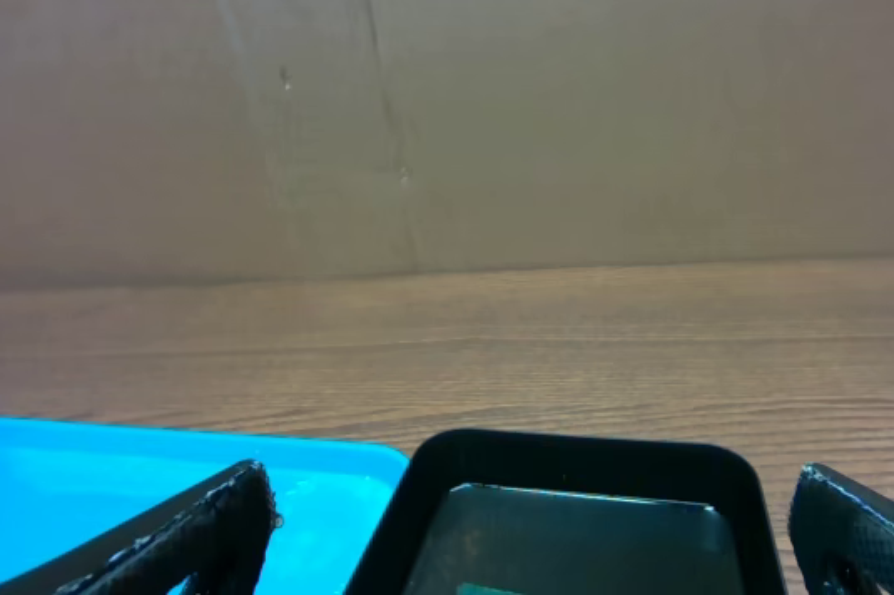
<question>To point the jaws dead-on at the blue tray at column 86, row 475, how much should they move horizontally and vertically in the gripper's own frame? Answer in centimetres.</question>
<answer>left by 30.5 cm, down by 19.6 cm</answer>
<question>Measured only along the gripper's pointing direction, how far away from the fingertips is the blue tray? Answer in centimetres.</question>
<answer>approx. 20.9 cm</answer>
